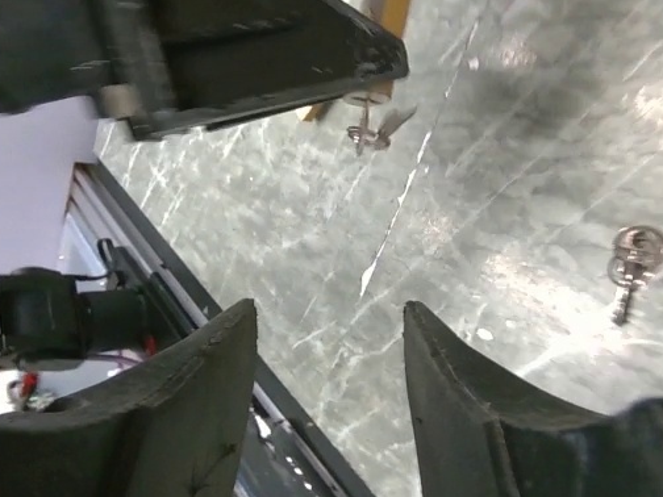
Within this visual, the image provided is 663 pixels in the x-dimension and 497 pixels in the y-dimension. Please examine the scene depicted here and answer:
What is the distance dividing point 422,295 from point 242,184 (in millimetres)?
201

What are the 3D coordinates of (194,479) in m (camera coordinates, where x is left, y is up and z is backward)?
(0.024, -0.041, -0.092)

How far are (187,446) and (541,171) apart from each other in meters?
0.212

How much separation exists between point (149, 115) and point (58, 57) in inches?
1.87

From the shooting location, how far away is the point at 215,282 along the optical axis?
46.4cm

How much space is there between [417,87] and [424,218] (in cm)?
7.7

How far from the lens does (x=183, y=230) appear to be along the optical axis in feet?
1.659

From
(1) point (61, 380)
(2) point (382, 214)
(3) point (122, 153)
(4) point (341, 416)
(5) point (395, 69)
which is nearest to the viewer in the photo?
(5) point (395, 69)

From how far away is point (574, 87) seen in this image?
232 mm

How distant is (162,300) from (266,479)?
216 millimetres

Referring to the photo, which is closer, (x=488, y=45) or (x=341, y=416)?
(x=488, y=45)

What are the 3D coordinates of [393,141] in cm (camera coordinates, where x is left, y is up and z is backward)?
(-3.8, 6.5, -31.1)

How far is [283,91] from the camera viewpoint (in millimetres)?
162

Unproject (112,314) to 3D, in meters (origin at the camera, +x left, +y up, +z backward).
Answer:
(0.214, -0.065, -0.510)

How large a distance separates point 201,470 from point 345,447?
0.264 metres

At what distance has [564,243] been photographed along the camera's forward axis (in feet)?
0.774

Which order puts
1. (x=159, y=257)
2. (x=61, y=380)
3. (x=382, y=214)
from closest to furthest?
(x=382, y=214), (x=159, y=257), (x=61, y=380)

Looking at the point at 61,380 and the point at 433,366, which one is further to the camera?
the point at 61,380

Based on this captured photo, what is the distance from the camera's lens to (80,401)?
78 mm

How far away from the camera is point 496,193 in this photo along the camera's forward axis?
0.857 feet

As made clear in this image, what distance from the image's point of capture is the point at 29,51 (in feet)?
0.533

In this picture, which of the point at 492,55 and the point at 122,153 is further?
the point at 122,153

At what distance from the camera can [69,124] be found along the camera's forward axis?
0.689 meters
